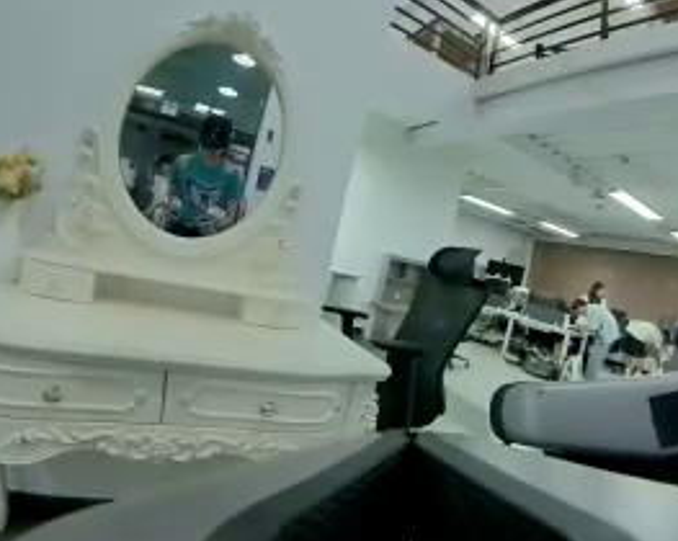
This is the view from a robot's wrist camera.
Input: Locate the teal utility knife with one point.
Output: not in this picture
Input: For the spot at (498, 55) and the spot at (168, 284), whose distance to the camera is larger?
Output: the spot at (498, 55)
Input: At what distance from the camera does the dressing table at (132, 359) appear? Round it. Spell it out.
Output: sixty-eight centimetres
